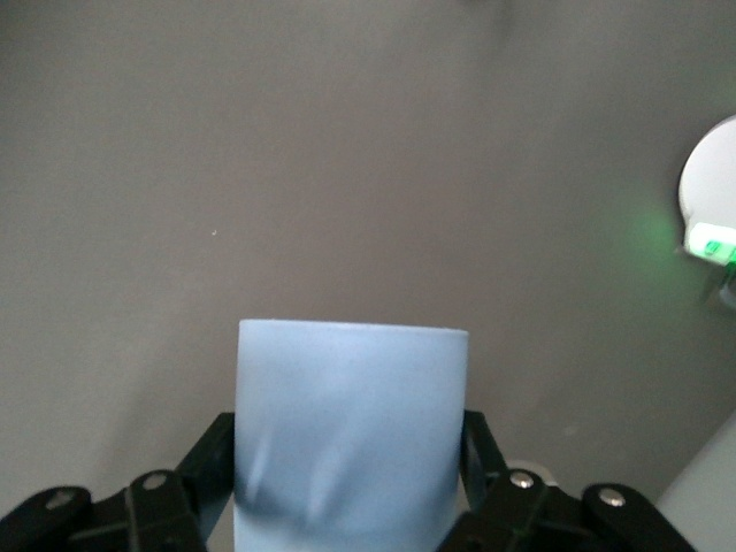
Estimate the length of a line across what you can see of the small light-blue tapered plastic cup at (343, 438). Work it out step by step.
Actual size ≈ 6.4 cm
Edges: (236, 434), (459, 443)
Apparent size = sqrt((459 - 236)^2 + (443 - 434)^2) = 223 px
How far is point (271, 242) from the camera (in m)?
0.530
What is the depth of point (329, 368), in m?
0.112
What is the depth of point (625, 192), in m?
0.514
